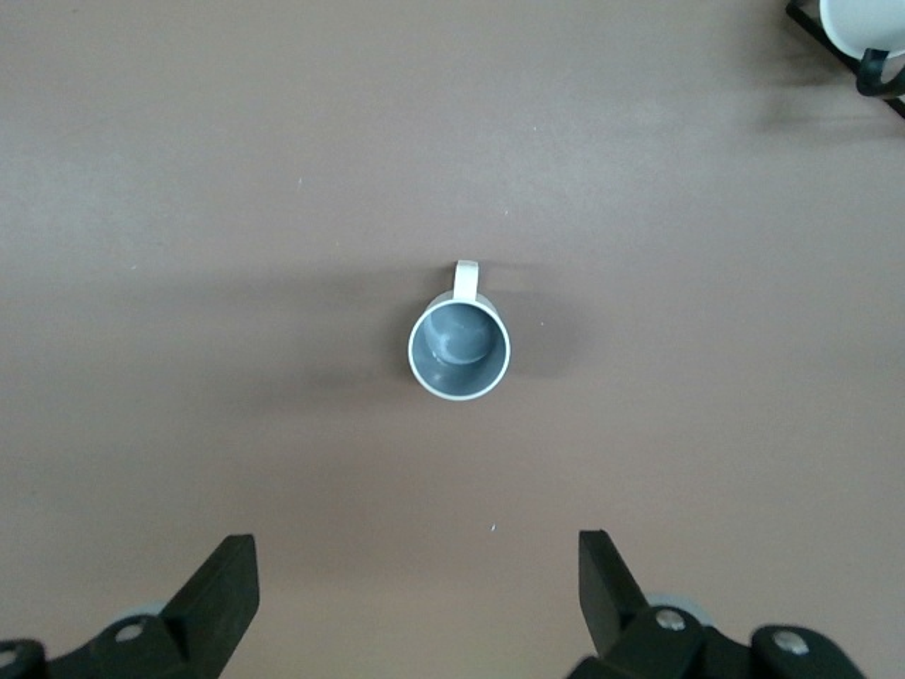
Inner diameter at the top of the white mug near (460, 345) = 8.2 cm
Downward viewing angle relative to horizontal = 77 deg
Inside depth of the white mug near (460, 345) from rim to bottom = 7.9 cm
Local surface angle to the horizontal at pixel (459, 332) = 1 deg
